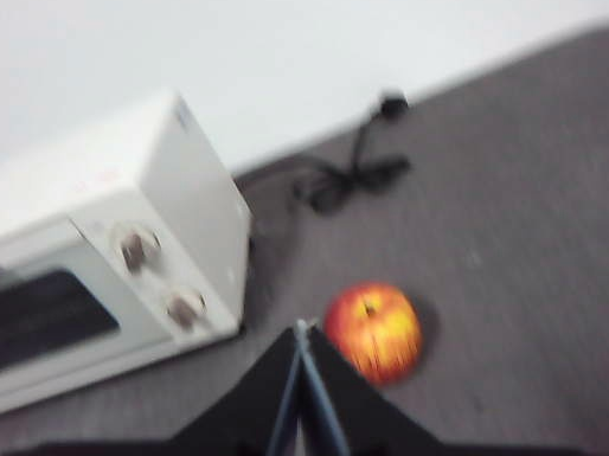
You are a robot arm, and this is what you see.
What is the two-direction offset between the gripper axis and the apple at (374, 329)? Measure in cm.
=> Right 5 centimetres, down 13 centimetres.
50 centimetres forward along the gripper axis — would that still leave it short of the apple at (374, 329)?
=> No.
